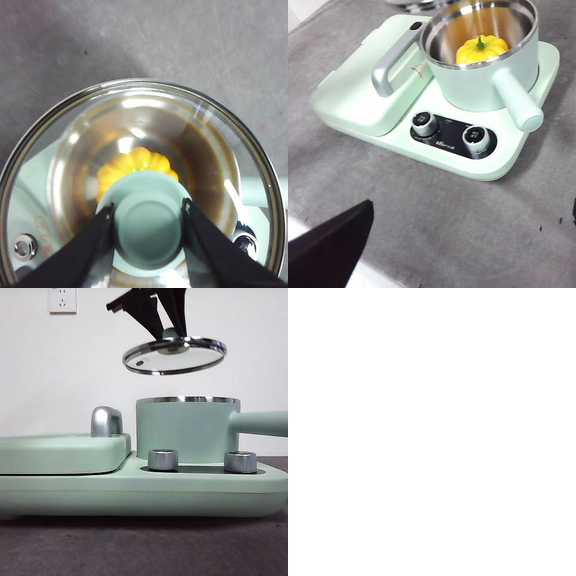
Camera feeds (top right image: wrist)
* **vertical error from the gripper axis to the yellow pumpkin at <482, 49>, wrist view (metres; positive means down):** -0.06
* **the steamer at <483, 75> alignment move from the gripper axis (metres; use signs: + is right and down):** [+0.01, -0.03]
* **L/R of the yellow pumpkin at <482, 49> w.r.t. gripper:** right
